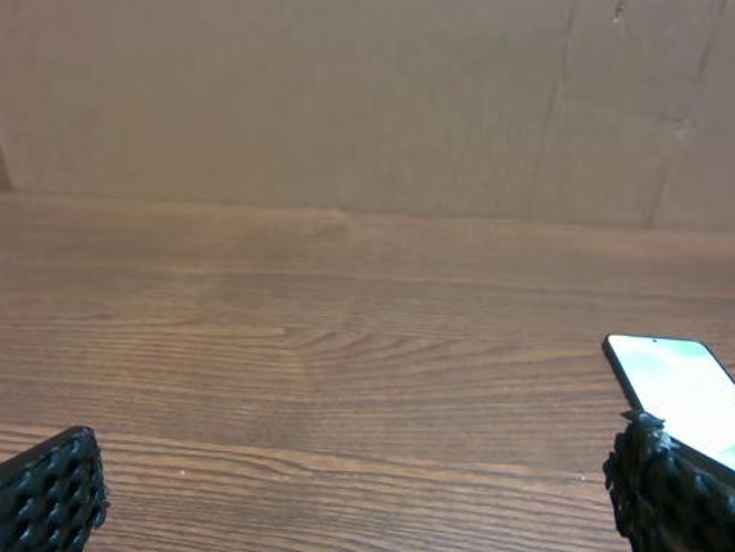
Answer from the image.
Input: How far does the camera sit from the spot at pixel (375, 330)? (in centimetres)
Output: 40.8
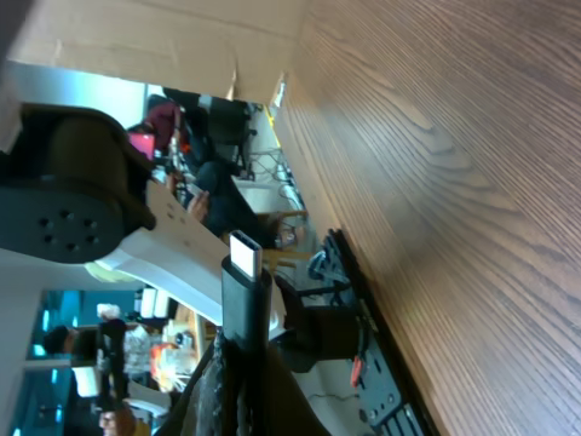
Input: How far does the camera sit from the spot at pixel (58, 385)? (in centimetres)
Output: 406.6
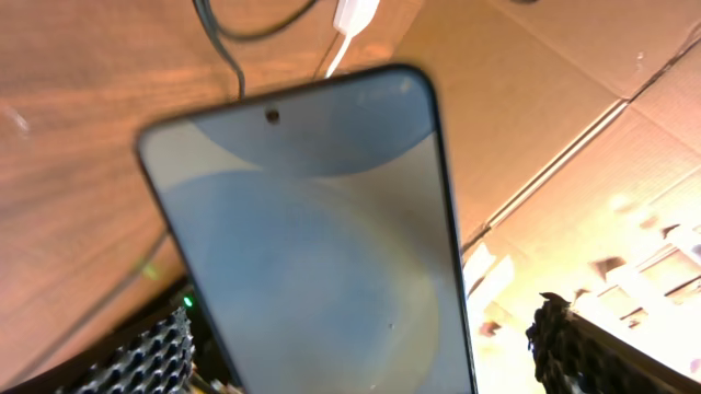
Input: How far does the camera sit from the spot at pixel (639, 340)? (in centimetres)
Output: 88.2
